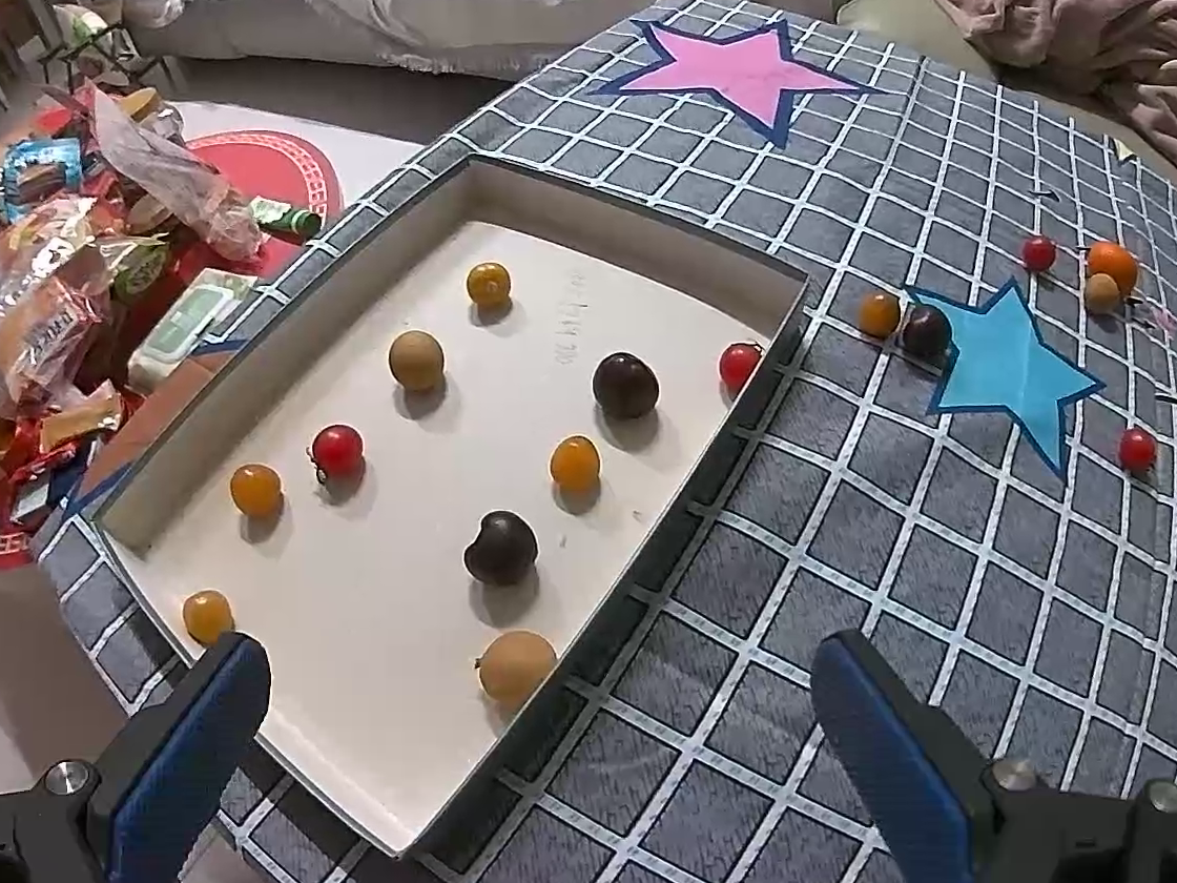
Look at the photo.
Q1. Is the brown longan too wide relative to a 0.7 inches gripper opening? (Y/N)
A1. Y

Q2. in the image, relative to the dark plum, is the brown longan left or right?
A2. left

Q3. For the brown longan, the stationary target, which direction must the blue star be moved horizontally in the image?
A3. left

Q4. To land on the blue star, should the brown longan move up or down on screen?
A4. up

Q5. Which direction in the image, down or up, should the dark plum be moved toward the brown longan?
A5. down

